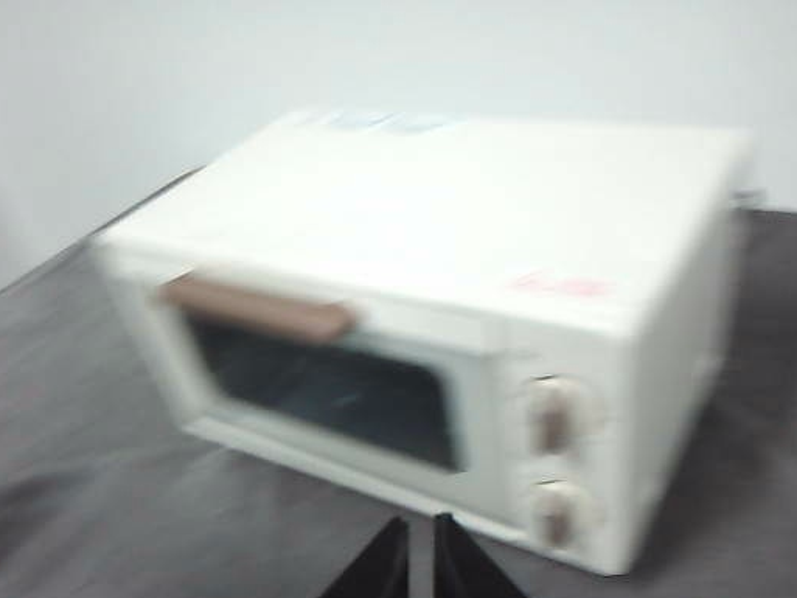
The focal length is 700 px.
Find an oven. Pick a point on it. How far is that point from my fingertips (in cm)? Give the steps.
Where the fingertips would meet: at (423, 538), depth ≈ 12.3 cm
Oven: at (437, 326), depth ≈ 34.8 cm
Ahead = object depth − fingertip depth = 34.8 − 12.3 = 22.5 cm
Right of the fingertips ≈ 0.9 cm
Down from the fingertips ≈ -5.1 cm
Straight-line distance = √(ahead² + right² + down²) = √(22.5² + 0.9² + (-5.1)²) = 23.1 cm
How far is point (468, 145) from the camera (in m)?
0.465
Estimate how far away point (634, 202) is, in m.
0.372
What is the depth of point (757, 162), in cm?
69.1
